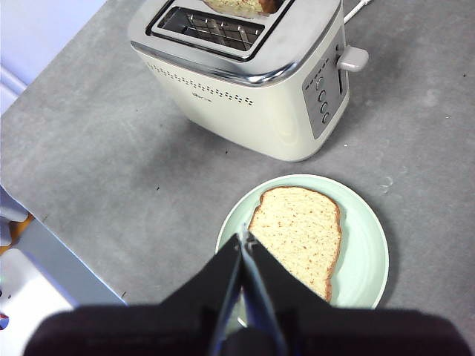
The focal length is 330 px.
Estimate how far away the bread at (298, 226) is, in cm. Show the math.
Physical size ≈ 12.1 cm
Edge pixels: (261, 195), (337, 258)
Size in the image = √((337 − 261)² + (258 − 195)²) = 99 px
Depth = focal length × physical size / size in the image = 330 × 12.1 / 99 = 40.3 cm
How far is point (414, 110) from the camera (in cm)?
44.8
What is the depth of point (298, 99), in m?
0.348
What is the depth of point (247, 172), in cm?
48.7
